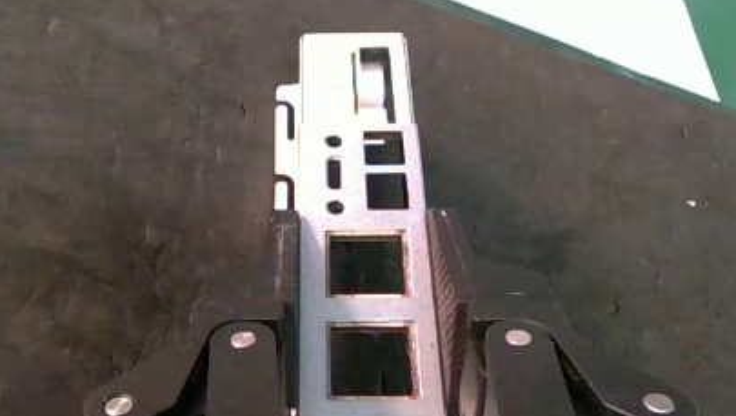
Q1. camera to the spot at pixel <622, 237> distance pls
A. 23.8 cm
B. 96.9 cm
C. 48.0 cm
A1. A. 23.8 cm

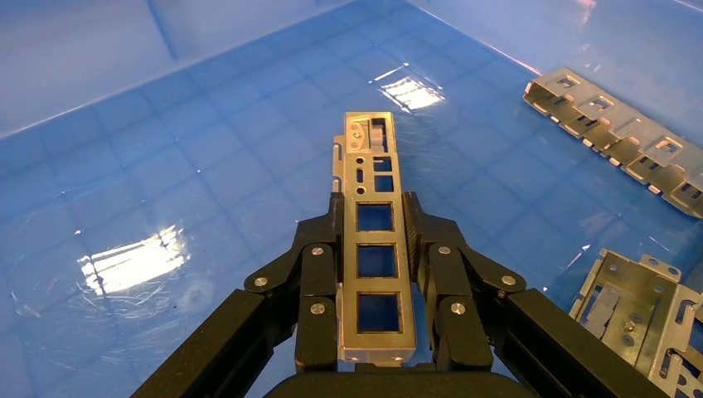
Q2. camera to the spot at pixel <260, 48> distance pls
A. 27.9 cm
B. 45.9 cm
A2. A. 27.9 cm

